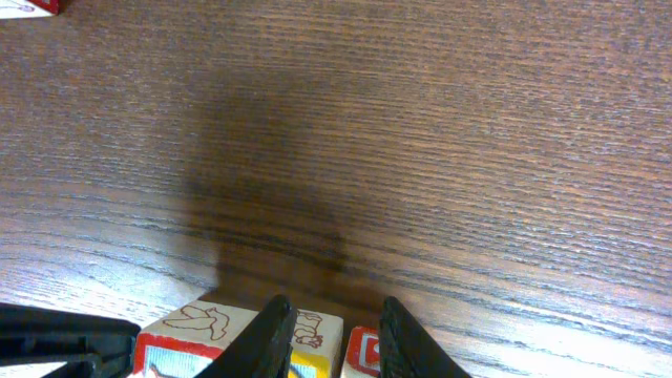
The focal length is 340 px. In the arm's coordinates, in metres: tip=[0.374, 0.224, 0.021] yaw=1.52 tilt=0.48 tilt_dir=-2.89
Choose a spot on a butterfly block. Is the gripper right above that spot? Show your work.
Butterfly block: at (183, 340)
Where the gripper would land: (345, 286)
Gap right in the picture ≈ -0.046 m
Gap up in the picture ≈ -0.010 m
Picture right, in the arm's axes = (cos(yaw), sin(yaw)) = (cos(1.52), sin(1.52)) = (0.051, 0.999)
Picture up, in the arm's axes = (-sin(yaw), cos(yaw)) = (-0.999, 0.051)
Move = gap right × picture right + gap up × picture up = -0.046 × (0.051, 0.999) + (-0.010) × (-0.999, 0.051) = (0.008, -0.046) m
New position = tip + move = (0.374, 0.224) + (0.008, -0.046) = (0.382, 0.178) m
Length of the move = √(0.008² + (-0.046)²) = 0.047 m
Lined up (within 0.02 m)? 0.047 ≥ 0.02, so no
